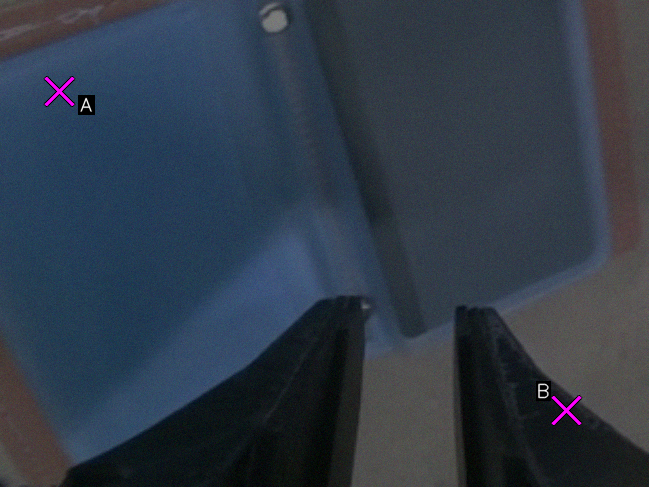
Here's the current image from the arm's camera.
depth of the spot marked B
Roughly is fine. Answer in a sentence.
From the lens, the spot marked B is about 90 mm away.

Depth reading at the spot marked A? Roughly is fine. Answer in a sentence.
Relative to the camera, the spot marked A sits at a depth of 152 mm.

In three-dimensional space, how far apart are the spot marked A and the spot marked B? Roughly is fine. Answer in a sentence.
The real-world distance between the spot marked A and the spot marked B is approximately 109 mm.

